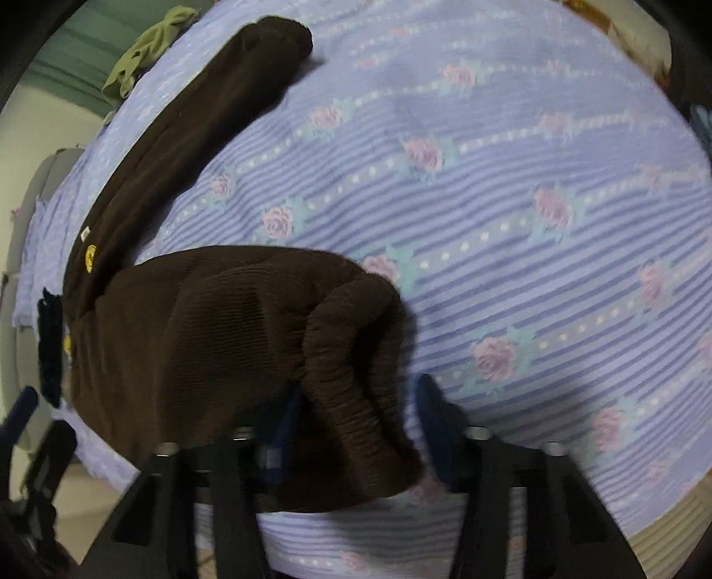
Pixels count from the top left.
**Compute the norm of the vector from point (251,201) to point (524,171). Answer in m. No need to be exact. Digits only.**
0.14

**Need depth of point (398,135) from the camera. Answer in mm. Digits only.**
113

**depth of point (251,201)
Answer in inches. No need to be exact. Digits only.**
5

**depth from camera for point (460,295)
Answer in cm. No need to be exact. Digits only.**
10

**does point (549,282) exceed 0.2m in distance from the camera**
No

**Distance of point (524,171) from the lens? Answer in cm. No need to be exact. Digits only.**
9

